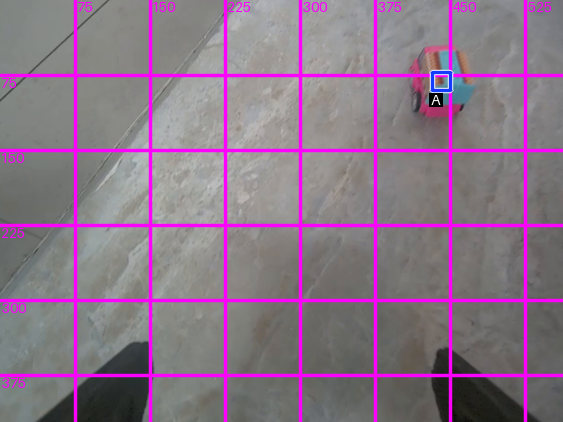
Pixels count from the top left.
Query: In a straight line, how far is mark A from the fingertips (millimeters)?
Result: roughly 158 mm
